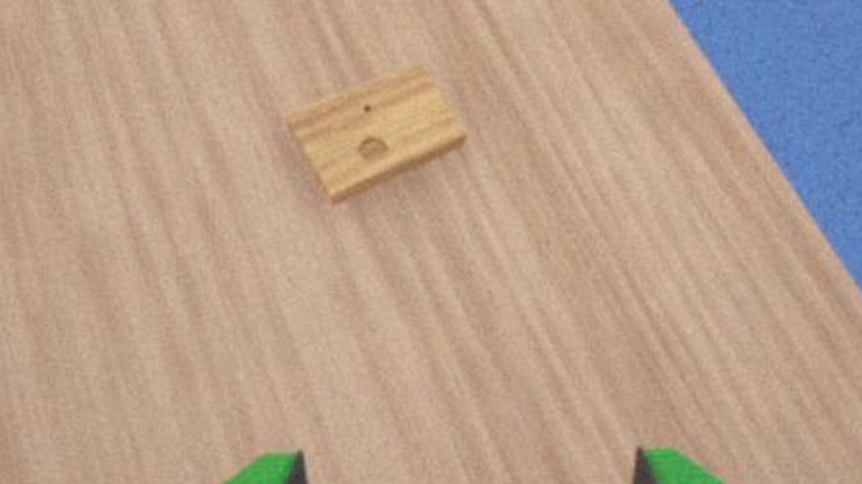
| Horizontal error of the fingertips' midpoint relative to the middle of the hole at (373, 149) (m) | 0.160 meters |
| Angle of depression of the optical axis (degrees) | 69 degrees |
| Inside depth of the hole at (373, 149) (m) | 0.005 meters |
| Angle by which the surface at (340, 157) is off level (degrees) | 0 degrees |
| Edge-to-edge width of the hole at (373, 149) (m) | 0.016 meters |
